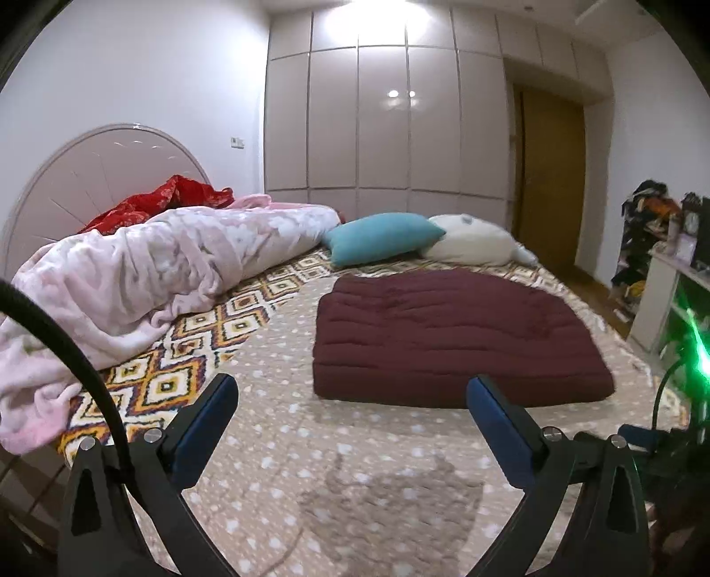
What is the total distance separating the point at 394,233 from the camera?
945mm

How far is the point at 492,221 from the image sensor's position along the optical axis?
2.032 metres

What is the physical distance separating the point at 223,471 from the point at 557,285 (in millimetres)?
1094

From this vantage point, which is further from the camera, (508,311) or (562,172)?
(562,172)

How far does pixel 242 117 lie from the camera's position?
1.725 metres

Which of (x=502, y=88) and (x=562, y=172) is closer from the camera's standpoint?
(x=502, y=88)

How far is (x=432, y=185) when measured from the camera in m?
2.020

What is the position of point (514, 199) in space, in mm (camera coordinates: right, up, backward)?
(1700, 1026, -2394)

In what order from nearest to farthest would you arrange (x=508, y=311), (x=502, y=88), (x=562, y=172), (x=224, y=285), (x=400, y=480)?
(x=400, y=480), (x=508, y=311), (x=224, y=285), (x=502, y=88), (x=562, y=172)

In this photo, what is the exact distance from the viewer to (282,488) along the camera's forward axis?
0.237 meters

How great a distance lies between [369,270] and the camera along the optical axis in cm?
93.9

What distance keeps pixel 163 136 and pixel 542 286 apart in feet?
6.171

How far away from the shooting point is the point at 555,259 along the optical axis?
2.527m

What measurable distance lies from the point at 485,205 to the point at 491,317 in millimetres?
1979

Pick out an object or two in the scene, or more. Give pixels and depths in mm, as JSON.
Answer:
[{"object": "bed", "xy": [275, 448], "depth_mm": 291}]

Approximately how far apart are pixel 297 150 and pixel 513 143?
2.182 meters

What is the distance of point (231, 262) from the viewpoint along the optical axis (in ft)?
2.322

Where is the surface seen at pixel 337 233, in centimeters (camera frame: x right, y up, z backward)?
(-6.0, 24.2, -103.5)
